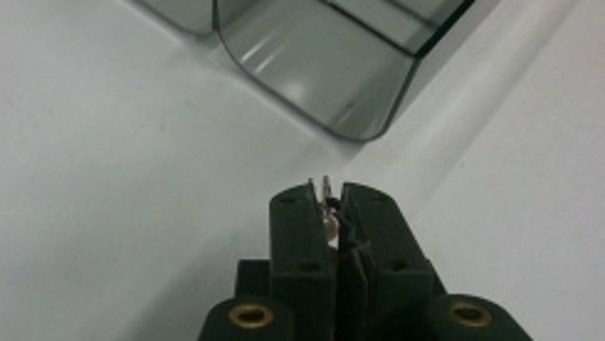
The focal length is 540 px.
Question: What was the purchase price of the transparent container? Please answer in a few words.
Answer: Cannot be determined from the photo.

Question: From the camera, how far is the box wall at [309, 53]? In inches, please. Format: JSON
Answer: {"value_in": 6.0}

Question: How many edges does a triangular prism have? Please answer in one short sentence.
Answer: A triangular prism has nine edges.

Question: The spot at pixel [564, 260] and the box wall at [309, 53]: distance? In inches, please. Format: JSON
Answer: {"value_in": 3.7}

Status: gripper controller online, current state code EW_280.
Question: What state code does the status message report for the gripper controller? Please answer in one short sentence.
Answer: The reported state code is EW_280.

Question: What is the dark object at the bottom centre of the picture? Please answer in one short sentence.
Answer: It is a robotic gripper with two dark jaws.

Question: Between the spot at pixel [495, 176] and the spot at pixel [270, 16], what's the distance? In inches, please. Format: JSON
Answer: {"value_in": 3.2}

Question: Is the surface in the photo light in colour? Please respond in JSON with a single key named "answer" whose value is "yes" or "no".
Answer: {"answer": "yes"}

